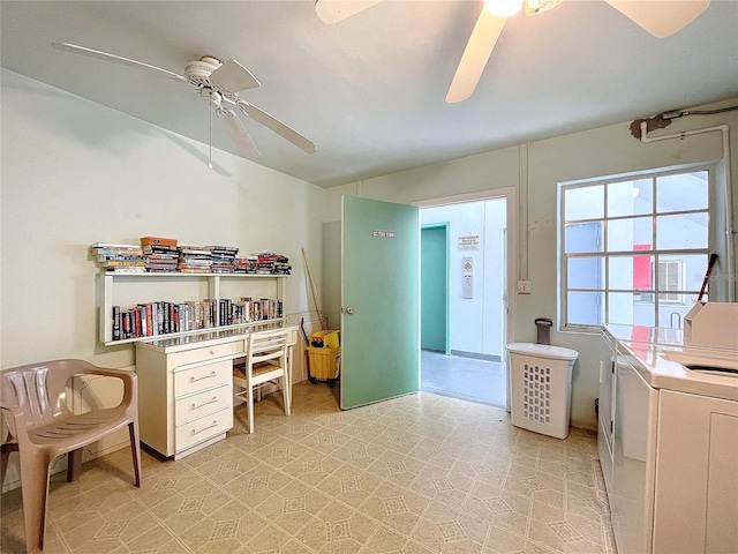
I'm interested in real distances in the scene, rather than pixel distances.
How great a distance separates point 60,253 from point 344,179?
2.68m

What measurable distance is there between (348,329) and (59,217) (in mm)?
2217

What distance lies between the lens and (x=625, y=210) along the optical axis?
2.49m

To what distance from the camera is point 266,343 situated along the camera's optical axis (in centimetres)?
261

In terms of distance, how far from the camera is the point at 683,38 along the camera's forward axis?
1.45 m

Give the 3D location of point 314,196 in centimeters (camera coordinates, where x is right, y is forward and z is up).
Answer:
(-72, 394, 105)

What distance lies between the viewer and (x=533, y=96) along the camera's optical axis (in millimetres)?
1953

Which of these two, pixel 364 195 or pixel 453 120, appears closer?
pixel 453 120

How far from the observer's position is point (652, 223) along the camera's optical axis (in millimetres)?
2381

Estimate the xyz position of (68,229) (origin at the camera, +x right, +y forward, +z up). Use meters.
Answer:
(-1.97, 1.97, 0.31)

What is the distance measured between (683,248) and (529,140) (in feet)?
4.66

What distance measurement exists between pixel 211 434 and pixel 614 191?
147 inches

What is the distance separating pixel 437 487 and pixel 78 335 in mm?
2510

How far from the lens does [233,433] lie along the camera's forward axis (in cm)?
239

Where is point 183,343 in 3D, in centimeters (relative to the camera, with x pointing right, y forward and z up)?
(-129, 210, -46)

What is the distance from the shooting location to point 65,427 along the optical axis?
5.42 ft

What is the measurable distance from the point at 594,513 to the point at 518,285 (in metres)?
1.67

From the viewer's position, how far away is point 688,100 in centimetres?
199

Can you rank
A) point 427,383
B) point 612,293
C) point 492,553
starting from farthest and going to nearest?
point 427,383 → point 612,293 → point 492,553

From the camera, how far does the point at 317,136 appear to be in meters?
2.55

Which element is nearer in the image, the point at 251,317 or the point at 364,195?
the point at 251,317

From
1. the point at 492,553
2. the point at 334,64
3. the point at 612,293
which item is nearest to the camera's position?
the point at 492,553
